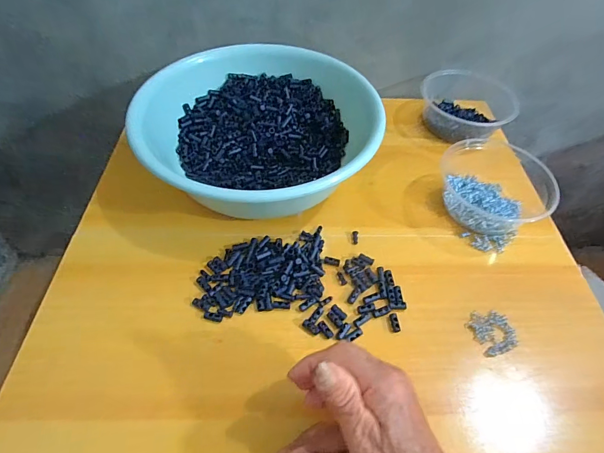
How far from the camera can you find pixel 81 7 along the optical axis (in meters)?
0.530

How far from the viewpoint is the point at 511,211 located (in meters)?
0.443

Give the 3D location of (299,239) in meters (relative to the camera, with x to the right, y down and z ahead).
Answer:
(-0.002, 0.015, 0.430)

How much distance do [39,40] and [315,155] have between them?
20.00 inches

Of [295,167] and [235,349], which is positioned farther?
[295,167]

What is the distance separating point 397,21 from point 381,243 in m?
0.349

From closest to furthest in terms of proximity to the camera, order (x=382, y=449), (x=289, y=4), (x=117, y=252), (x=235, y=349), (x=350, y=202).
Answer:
(x=382, y=449), (x=235, y=349), (x=117, y=252), (x=350, y=202), (x=289, y=4)

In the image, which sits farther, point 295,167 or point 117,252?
point 295,167

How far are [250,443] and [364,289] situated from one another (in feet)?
0.593

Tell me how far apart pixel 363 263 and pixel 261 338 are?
0.140 m

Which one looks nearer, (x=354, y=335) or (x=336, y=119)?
(x=354, y=335)

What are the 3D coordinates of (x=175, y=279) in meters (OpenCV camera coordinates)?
(-0.139, 0.057, 0.399)

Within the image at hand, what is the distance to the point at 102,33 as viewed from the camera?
1.849 feet

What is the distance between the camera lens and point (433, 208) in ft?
1.540

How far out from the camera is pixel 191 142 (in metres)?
0.499

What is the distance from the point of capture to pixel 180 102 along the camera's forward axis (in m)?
0.503

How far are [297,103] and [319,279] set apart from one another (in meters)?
0.266

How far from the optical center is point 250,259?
1.338 ft

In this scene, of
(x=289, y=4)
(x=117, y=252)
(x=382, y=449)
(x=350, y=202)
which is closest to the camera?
(x=382, y=449)

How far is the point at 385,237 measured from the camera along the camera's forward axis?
44.2cm

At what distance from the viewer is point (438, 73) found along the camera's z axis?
569mm

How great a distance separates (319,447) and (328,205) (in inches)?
11.13

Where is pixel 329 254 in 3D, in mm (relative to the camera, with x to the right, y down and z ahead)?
(32, 33, 417)
